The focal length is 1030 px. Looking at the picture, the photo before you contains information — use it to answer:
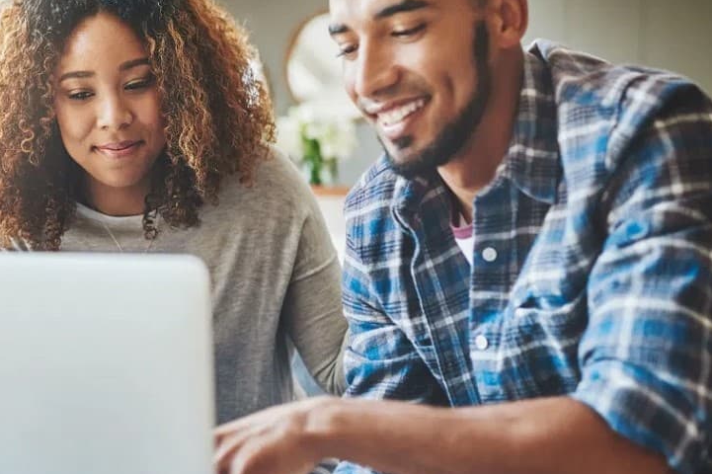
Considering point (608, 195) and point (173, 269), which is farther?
point (608, 195)

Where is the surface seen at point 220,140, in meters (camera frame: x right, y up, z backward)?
(-0.20, 0.14, -1.51)

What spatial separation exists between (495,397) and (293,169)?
2.03ft

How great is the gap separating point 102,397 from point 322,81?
510cm

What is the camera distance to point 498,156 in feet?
3.81

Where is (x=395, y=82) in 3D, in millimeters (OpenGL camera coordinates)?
(41, 163, -1094)

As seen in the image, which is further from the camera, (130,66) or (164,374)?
(130,66)

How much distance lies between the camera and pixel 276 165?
5.15 feet

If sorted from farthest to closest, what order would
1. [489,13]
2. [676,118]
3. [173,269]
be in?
[489,13]
[676,118]
[173,269]

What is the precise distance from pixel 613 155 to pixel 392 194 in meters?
0.31

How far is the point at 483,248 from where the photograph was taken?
1083 mm

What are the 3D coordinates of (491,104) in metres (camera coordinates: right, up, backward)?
(0.15, 0.15, -1.15)

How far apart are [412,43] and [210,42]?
22.1 inches

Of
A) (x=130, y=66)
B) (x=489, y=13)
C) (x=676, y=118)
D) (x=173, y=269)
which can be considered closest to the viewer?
(x=173, y=269)

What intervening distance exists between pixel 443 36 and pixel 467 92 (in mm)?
67

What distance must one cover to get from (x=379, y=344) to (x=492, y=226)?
0.21 metres

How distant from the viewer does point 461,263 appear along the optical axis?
1.15 meters

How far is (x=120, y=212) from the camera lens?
1.52 metres

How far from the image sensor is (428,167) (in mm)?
1118

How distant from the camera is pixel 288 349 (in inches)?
61.7

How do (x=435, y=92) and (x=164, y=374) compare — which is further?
(x=435, y=92)

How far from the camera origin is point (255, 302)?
4.84 ft

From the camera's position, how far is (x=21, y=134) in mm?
1512
